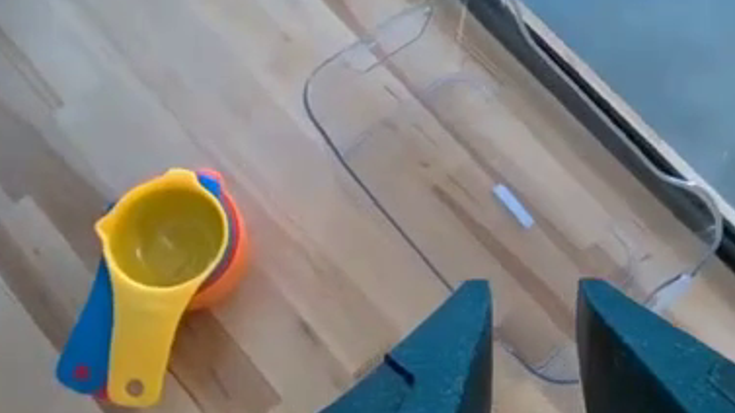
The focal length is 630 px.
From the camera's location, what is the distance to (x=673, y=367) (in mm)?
68

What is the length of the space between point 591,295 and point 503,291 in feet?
1.267

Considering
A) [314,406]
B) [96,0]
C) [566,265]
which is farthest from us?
[96,0]

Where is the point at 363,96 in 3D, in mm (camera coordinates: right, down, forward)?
(-1, -90, 526)

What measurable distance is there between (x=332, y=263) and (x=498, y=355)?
0.139 m

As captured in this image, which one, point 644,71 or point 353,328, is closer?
point 353,328

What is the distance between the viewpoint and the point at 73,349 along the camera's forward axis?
1.347 feet

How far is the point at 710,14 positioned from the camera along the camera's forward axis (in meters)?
1.558

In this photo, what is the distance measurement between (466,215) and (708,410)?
435 millimetres

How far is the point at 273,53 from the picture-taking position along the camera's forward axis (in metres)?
0.540

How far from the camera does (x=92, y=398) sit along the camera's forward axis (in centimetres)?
45.0

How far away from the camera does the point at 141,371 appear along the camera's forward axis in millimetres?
400

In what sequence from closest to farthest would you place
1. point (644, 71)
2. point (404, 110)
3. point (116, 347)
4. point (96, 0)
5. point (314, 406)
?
point (116, 347) < point (314, 406) < point (404, 110) < point (96, 0) < point (644, 71)

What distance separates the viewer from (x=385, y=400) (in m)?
0.066

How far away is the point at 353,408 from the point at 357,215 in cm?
42.7

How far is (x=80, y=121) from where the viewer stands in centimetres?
51.9

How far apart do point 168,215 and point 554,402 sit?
295 millimetres

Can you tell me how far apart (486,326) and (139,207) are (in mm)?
381

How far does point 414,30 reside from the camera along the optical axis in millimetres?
548

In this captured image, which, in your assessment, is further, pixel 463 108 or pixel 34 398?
pixel 463 108

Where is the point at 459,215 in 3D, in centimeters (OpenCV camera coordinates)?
(7.3, 0.7, 49.1)

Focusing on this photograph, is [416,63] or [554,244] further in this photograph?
[416,63]

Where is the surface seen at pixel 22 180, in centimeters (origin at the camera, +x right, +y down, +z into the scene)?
(-24.2, -1.9, 50.2)
